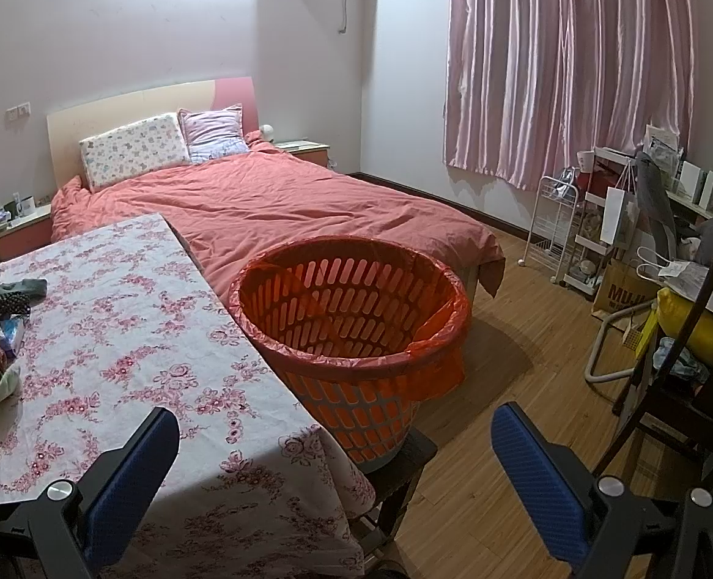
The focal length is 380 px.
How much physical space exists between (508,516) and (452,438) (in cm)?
30.1

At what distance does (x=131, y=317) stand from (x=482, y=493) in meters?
0.940

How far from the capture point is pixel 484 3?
1.875m

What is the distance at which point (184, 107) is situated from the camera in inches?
81.71

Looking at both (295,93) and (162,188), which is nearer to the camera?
(162,188)

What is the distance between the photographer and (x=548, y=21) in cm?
161.0

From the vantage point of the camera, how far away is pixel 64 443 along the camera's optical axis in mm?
197

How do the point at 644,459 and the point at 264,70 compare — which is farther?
the point at 264,70

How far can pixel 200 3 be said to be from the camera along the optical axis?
1.852m

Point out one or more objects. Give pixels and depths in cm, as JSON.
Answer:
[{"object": "coral cover", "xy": [276, 203], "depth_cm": 144.6}, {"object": "wooden floor", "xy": [465, 490], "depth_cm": 88.2}, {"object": "floral tablecloth", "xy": [142, 344], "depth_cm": 30.2}, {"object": "orange slotted basket", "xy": [350, 332], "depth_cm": 58.1}]

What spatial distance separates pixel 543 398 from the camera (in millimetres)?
1173

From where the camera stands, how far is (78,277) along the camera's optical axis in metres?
0.408

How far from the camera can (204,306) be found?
361mm

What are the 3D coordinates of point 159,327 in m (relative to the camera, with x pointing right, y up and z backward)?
(-0.188, -0.035, -0.325)

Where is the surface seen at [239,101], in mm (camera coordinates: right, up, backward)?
(-794, 1310, -2305)

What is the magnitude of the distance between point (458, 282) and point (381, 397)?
0.541 feet

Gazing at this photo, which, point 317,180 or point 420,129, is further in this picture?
point 420,129

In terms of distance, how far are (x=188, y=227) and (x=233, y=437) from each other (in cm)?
115.0
